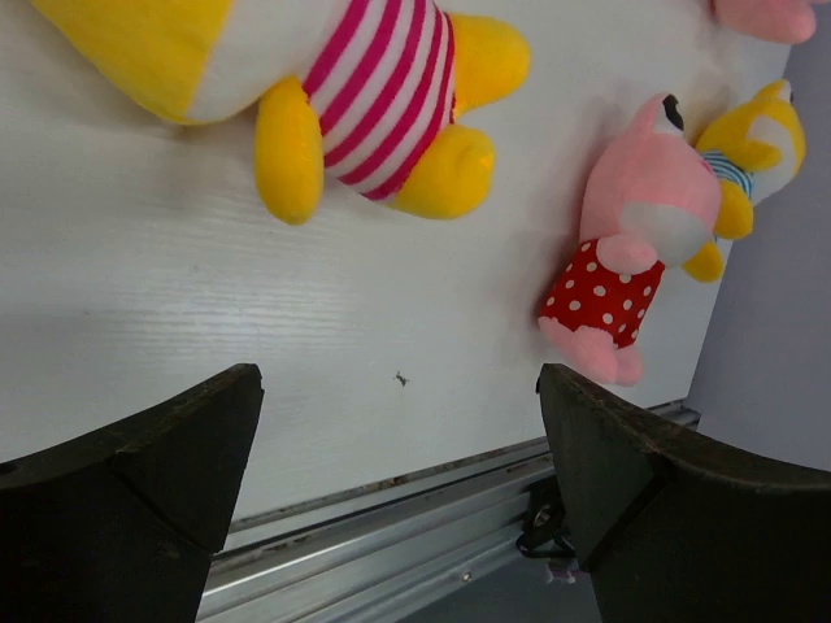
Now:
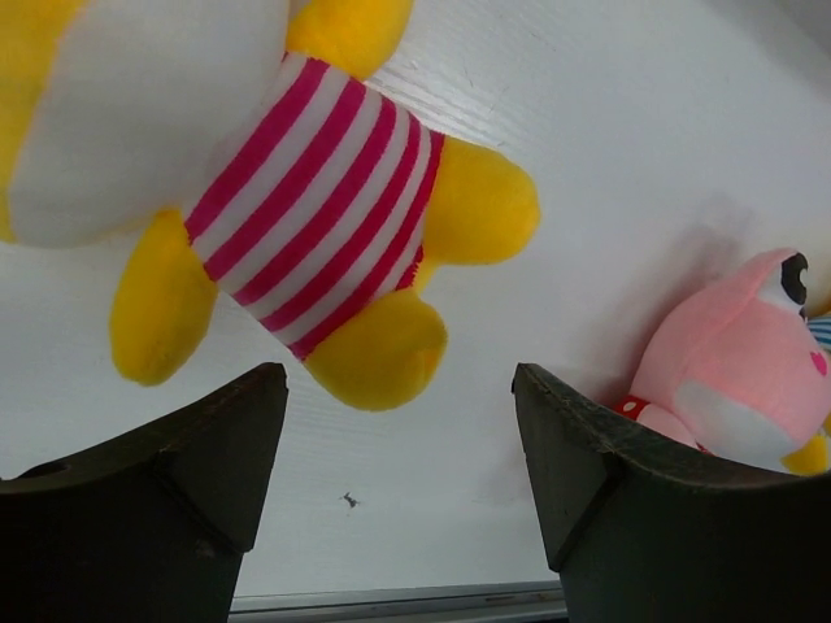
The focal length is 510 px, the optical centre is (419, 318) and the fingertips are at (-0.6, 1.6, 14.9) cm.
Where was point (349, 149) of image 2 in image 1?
[405, 21]
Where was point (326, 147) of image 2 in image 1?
[391, 21]
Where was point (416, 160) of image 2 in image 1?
[442, 30]
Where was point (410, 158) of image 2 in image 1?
[439, 29]
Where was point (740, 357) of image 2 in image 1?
[657, 172]
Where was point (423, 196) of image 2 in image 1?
[450, 56]
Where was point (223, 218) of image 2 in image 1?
[332, 77]
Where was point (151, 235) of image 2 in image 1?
[273, 101]
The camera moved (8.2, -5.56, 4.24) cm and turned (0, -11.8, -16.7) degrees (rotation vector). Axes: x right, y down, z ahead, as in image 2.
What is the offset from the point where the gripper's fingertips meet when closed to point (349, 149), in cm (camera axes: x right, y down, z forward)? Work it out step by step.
In image 1: (405, 21)
Lens distortion: small
With the camera's turn undone = (405, 21) rotated by (0, 11.8, 16.7) degrees = (599, 35)
Parallax in x = 599 - 349 = 250 px
Pixels from centre = 599 - 419 = 180 px
Depth = (focal length * move right - pixels from centre * move ahead) / parallax = (510 * 8.2 - 180 * 4.24) / 250 = (4182 - 763.2) / 250 = 3418.8 / 250 = 13.7 cm
Right of the camera = (x - centre x) * depth / focal length = (349 - 419) * 13.7 / 510 = -1.9 cm
Down from the camera = (y - centre y) * depth / focal length = (149 - 318) * 13.7 / 510 = -4.5 cm
Offset = (right, down, depth) - fingertips = (-1.9, -4.5, 13.7) - (-0.6, 1.6, 14.9) = (-1.3, -6.1, -1.2) cm
Between the fingers? no
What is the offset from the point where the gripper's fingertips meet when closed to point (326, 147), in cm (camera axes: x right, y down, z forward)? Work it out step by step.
In image 1: (391, 21)
Lens distortion: small
With the camera's turn undone = (391, 21) rotated by (0, 11.8, 16.7) degrees = (585, 33)
Parallax in x = 585 - 326 = 259 px
Pixels from centre = 585 - 419 = 166 px
Depth = (focal length * move right - pixels from centre * move ahead) / parallax = (510 * 8.2 - 166 * 4.24) / 259 = (4182 - 703.84) / 259 = 3478.16 / 259 = 13.4 cm
Right of the camera = (x - centre x) * depth / focal length = (326 - 419) * 13.4 / 510 = -2.4 cm
Down from the camera = (y - centre y) * depth / focal length = (147 - 318) * 13.4 / 510 = -4.5 cm
Offset = (right, down, depth) - fingertips = (-2.4, -4.5, 13.4) - (-0.6, 1.6, 14.9) = (-1.8, -6.1, -1.5) cm
Between the fingers? no
